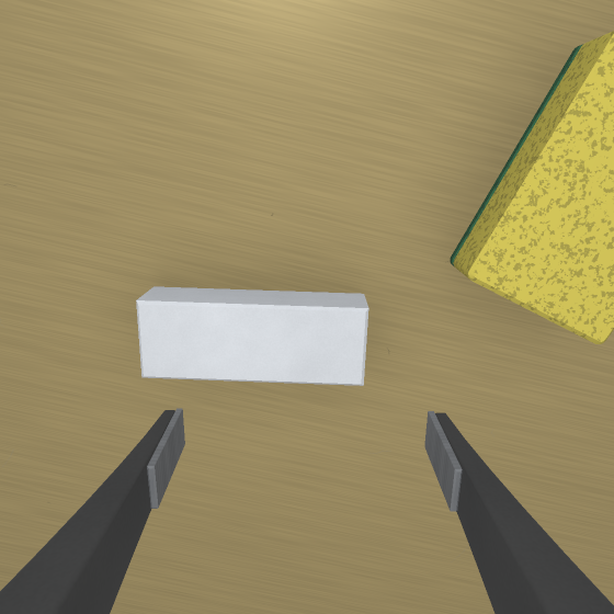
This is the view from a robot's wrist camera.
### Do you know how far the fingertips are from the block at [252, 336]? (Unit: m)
0.087

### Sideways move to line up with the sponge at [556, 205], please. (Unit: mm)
right by 102

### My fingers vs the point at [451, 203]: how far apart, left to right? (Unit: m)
right by 0.069

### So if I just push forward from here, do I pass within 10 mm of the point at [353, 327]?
No

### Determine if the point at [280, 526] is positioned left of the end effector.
Yes

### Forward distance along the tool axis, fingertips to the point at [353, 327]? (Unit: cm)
8.3

